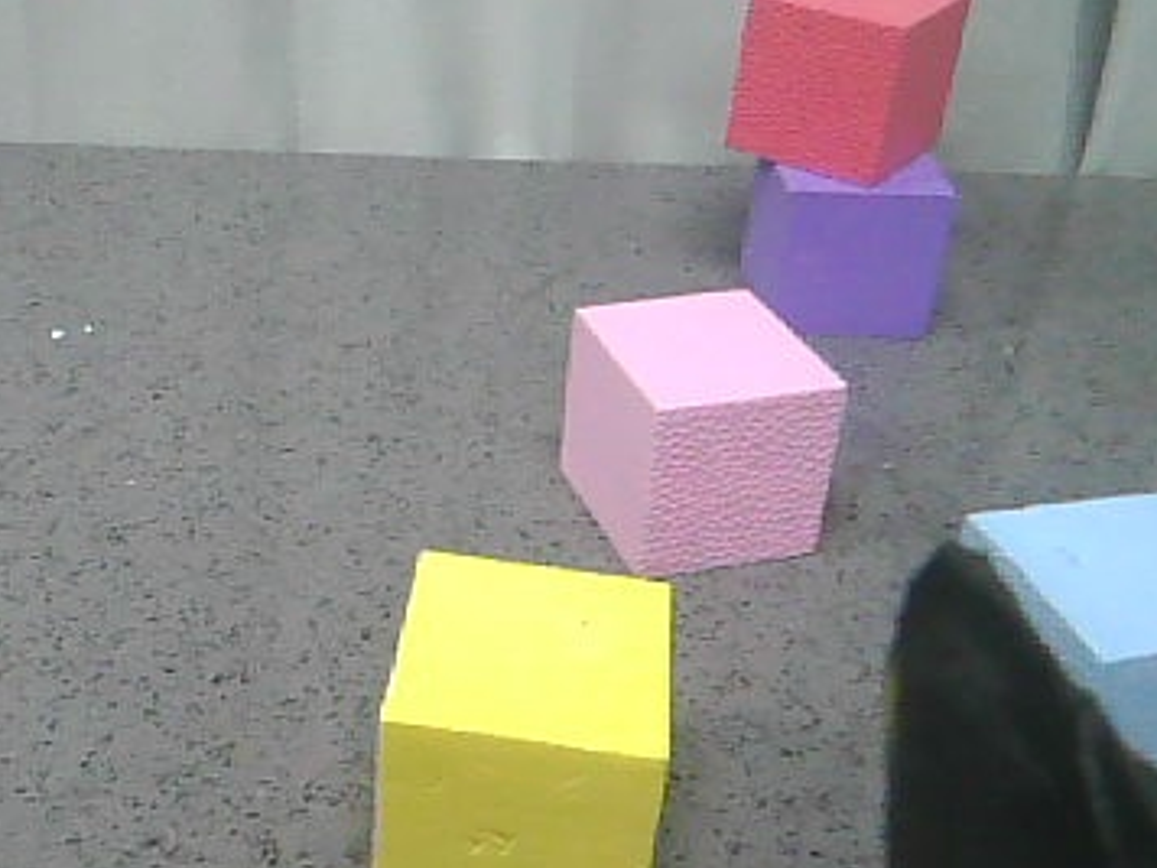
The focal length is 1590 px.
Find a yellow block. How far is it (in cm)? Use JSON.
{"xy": [524, 755], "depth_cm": 32.7}
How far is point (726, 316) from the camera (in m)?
0.49
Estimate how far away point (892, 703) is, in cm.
10.3
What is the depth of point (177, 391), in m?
0.56
